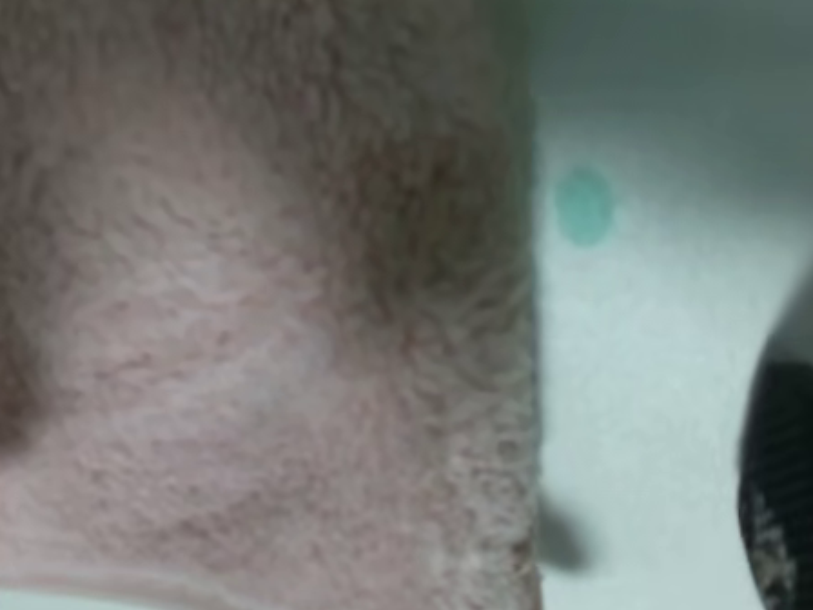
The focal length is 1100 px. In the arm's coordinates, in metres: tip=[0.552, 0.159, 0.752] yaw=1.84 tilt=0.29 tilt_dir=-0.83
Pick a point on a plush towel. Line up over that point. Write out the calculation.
Plush towel: at (131, 124)
Going straight down, the gripper lands at: (378, 375)
Offset right in the image ≈ -0.030 m
Offset up in the image ≈ 0.032 m
Image right, in the arm's axes = (cos(yaw), sin(yaw)) = (cos(1.84), sin(1.84)) = (-0.266, 0.964)
Image up, in the arm's axes = (-sin(yaw), cos(yaw)) = (-0.964, -0.266)
Move = offset right × image right + offset up × image up = -0.030 × (-0.266, 0.964) + 0.032 × (-0.964, -0.266) = (-0.023, -0.037) m
Target = tip + move = (0.552, 0.159) + (-0.023, -0.037) = (0.529, 0.122) m
Distance to move = √((-0.023)² + (-0.037)²) = 0.044 m
Lined up before moving (within 0.02 m)? 0.044 ≥ 0.02, so no
